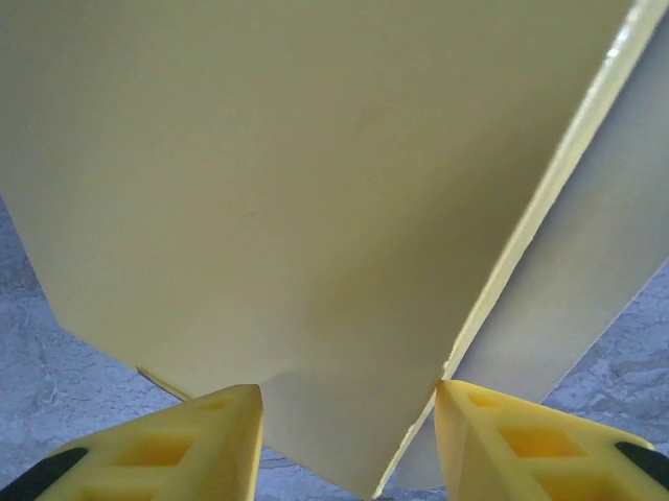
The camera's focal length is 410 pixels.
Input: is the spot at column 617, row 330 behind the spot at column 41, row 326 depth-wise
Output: No.
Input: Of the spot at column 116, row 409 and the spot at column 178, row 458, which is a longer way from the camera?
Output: The spot at column 116, row 409.
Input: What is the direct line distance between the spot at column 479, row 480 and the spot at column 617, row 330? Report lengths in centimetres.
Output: About 12.3 centimetres.
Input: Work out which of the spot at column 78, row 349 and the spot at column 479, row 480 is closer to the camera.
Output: The spot at column 479, row 480.
